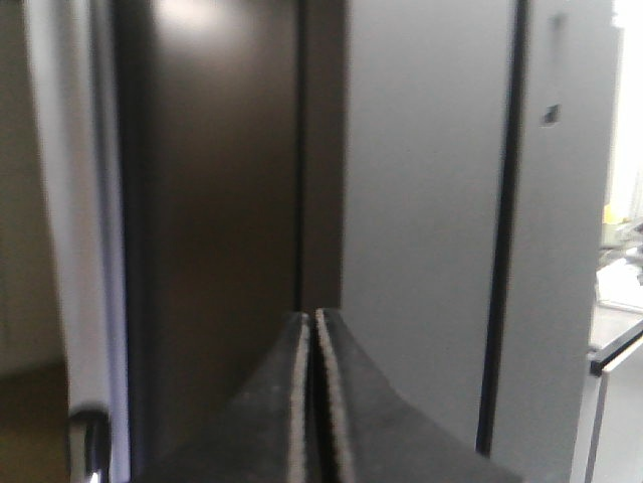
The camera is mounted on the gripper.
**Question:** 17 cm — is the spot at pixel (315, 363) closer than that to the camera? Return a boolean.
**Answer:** true

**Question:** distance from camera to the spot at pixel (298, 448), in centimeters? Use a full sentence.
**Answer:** In camera coordinates, the spot at pixel (298, 448) has a depth of 6.5 cm.

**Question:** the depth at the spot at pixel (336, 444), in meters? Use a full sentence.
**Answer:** Measured from the camera, the spot at pixel (336, 444) is 0.069 m away.

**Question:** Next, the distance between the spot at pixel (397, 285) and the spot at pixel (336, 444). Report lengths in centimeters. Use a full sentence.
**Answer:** The 3D distance between the spot at pixel (397, 285) and the spot at pixel (336, 444) comes to 66.3 cm.

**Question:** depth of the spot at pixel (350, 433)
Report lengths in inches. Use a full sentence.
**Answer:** In camera coordinates, the spot at pixel (350, 433) has a depth of 2.7 in.

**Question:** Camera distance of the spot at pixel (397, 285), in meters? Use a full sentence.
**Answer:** The depth of the spot at pixel (397, 285) is 0.717 m.

